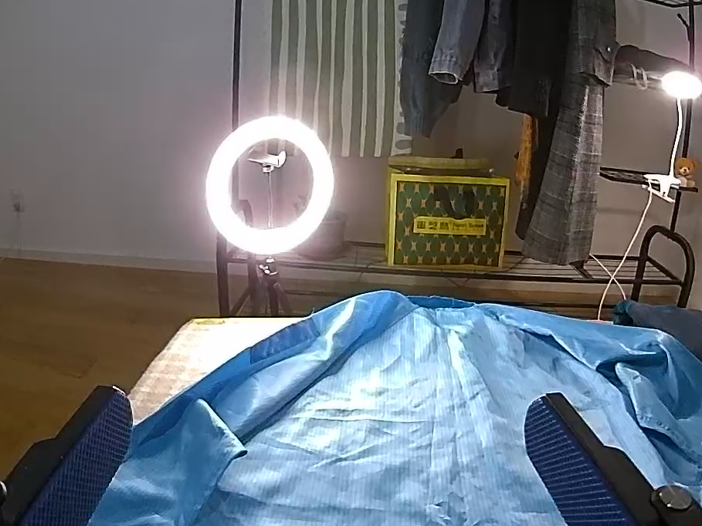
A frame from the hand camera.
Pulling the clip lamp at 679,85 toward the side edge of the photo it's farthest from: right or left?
left
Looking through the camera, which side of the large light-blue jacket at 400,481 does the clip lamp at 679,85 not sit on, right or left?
left
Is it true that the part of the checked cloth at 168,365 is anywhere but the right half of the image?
yes
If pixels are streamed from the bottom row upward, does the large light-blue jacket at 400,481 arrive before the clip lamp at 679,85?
yes
